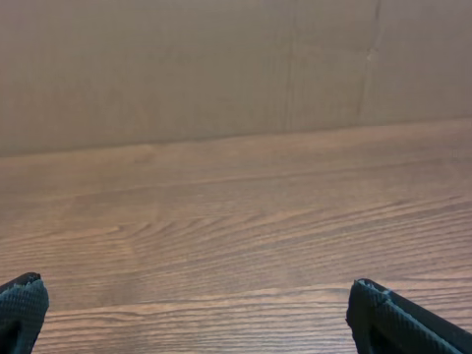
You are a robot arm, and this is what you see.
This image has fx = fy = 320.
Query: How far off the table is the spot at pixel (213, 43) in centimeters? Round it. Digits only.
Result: 17
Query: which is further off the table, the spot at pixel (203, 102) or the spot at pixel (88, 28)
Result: spot at pixel (88, 28)
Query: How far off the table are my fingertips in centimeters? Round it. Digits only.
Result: 17
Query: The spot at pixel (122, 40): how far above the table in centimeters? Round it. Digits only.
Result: 18
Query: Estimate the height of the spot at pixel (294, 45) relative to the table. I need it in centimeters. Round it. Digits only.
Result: 16
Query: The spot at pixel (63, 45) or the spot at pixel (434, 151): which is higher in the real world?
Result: spot at pixel (63, 45)
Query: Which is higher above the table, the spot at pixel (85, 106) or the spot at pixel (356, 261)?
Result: spot at pixel (85, 106)
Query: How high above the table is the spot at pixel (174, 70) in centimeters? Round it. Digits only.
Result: 13
